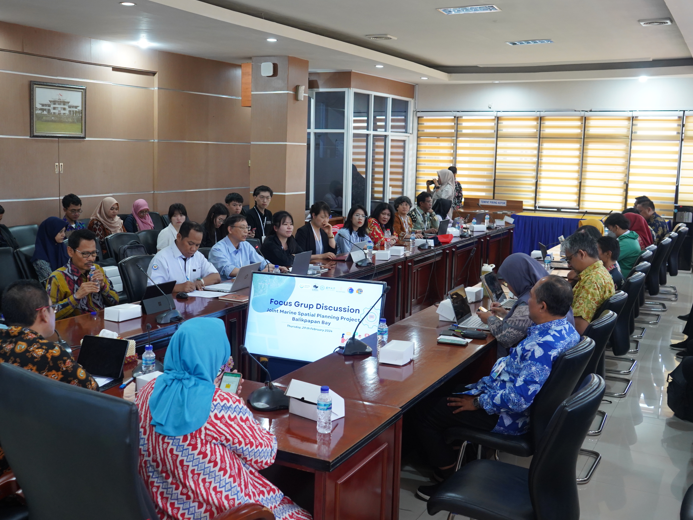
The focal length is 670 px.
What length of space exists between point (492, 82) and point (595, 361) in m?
9.62

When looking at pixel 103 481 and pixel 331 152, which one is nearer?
pixel 103 481

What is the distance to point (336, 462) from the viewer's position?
7.07ft

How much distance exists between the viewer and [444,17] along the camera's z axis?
7269 mm

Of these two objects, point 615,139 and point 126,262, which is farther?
point 615,139

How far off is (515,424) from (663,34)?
6.73m

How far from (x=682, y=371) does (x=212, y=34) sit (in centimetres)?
565

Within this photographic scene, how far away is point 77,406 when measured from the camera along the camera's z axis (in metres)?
1.71

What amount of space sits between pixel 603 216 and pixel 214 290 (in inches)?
355

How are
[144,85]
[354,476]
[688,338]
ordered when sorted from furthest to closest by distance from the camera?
[144,85]
[688,338]
[354,476]

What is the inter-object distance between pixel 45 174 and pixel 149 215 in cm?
130

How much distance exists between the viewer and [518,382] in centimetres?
304

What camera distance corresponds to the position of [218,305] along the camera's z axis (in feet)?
14.1

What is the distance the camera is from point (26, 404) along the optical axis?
1813 mm

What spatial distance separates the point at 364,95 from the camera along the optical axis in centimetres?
1141

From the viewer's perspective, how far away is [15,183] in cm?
697

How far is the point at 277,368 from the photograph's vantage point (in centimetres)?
369

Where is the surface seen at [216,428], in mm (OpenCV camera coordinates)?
(-384, 499, 1974)

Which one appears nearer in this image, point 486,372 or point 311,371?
point 311,371

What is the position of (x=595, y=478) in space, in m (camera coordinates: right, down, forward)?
(1.35, 1.19, 3.75)

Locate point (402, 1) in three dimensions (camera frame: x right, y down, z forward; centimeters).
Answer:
(53, -249, 651)

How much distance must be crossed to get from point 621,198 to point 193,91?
7.69 m

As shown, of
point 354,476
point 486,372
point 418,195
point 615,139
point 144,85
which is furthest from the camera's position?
point 615,139
